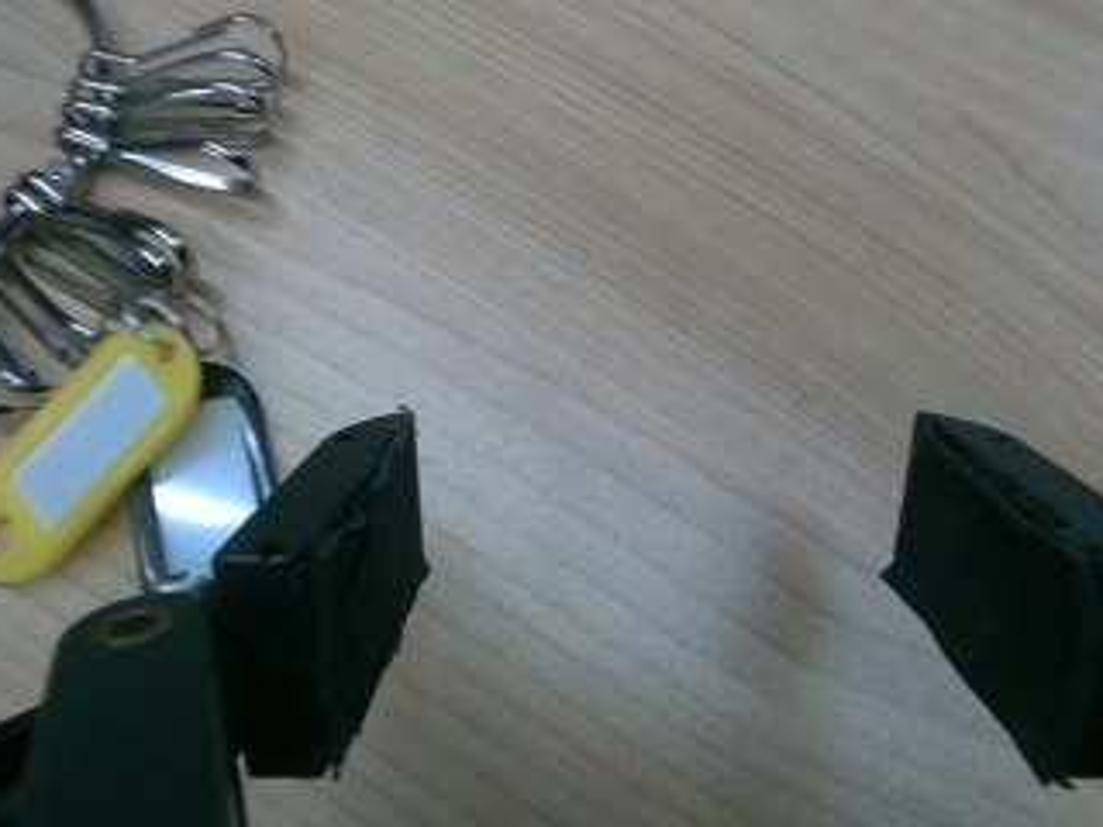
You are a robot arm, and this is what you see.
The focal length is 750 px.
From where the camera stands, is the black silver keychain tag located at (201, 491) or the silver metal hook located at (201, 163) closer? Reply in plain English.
The black silver keychain tag.
